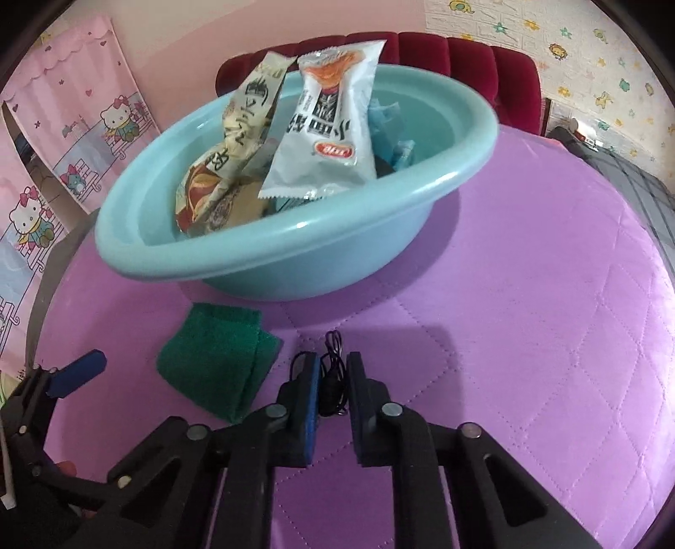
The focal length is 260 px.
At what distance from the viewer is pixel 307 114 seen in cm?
12.6

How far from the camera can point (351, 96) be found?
0.395 feet

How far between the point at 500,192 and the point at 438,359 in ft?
0.525

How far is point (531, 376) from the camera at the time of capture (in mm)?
106

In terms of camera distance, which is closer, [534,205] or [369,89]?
[369,89]

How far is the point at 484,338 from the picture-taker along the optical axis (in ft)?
0.410

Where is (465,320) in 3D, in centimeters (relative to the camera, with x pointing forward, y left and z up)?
(13.3, -7.5, -1.6)

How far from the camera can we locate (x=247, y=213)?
172 millimetres

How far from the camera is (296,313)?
15.7 cm

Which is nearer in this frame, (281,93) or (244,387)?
(244,387)

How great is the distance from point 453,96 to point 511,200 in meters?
0.101

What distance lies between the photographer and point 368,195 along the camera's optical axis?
0.206 feet

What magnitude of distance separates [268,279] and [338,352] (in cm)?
5.3

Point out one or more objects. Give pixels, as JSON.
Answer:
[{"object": "thin black cord", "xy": [331, 380]}]

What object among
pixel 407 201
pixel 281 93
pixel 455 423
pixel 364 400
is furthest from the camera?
pixel 281 93

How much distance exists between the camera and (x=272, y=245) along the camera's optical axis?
2.41 inches

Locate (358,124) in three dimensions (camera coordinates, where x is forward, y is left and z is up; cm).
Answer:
(12.1, -1.4, 9.2)

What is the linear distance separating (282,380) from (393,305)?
7.6 centimetres
